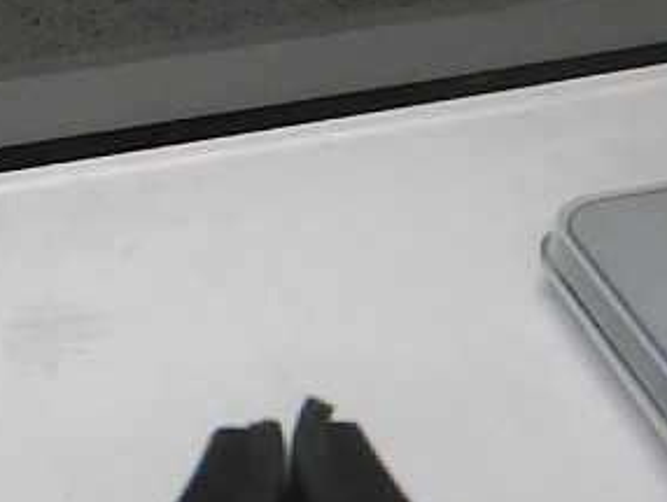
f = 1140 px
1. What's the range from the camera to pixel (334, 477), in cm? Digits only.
10.6
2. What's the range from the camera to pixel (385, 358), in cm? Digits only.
43.9
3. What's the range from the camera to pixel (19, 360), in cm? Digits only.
44.1
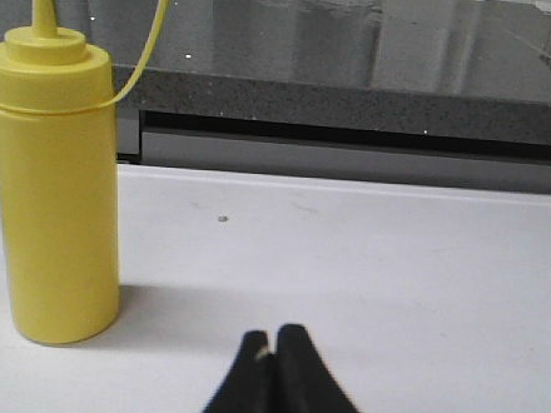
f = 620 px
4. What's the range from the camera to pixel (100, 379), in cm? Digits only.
34.2
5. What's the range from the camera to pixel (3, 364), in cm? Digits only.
34.4
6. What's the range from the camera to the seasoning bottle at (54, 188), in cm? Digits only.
31.1
